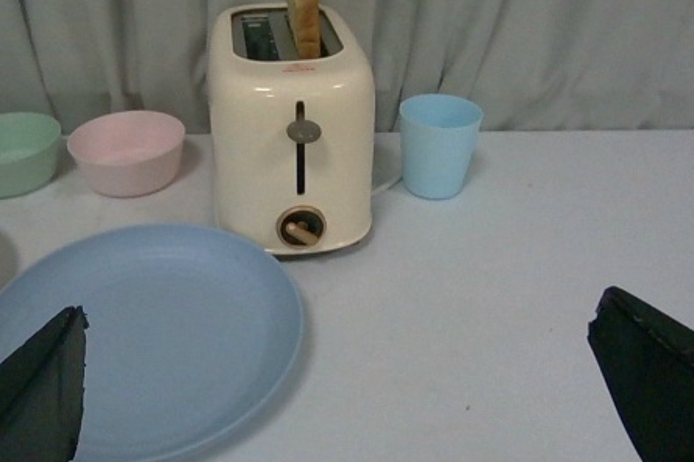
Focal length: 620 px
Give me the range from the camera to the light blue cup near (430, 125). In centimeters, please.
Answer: 55.8 cm
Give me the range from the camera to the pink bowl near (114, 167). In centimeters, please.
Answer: 59.1 cm
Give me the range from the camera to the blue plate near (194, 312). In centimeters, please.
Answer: 47.0 cm
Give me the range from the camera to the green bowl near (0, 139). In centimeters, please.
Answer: 67.5 cm
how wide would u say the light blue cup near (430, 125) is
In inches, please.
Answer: 2.6 in
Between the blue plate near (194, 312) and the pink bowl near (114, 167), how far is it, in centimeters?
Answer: 18.7 cm
